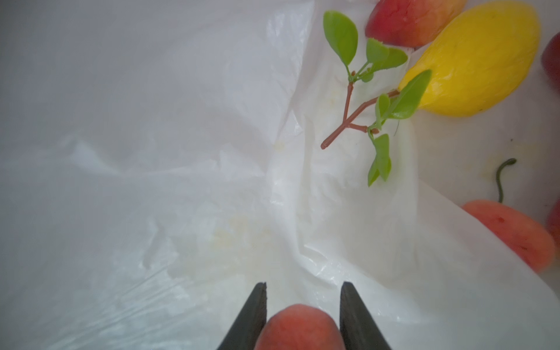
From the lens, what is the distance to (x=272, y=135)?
7.68 inches

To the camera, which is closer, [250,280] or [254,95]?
[250,280]

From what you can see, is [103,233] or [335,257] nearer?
[335,257]

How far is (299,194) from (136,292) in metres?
0.235

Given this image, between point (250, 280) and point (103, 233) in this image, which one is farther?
point (103, 233)

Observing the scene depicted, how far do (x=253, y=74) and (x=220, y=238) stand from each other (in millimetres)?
170

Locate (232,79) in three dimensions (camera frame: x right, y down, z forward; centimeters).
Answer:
(-7.1, -11.2, 23.2)

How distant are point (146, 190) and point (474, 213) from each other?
1.122ft

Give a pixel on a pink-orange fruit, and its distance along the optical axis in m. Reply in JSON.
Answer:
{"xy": [299, 329], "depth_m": 0.068}

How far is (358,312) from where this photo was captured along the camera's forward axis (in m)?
0.069

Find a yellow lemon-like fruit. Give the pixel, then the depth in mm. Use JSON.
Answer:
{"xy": [473, 61], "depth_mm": 107}

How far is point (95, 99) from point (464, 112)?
50.8cm

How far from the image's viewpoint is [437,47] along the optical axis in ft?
0.390

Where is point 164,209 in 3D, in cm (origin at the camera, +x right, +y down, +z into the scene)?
(-15.9, 3.4, 24.3)

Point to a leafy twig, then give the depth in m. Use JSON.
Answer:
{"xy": [354, 116], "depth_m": 0.165}

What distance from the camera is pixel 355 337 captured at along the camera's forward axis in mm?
64

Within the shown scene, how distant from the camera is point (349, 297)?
0.076 m

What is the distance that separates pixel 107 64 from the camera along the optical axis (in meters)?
0.334

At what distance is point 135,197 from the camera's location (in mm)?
270

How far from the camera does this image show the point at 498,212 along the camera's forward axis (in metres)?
0.120

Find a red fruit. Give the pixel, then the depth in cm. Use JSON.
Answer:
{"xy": [409, 20], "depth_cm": 14.9}
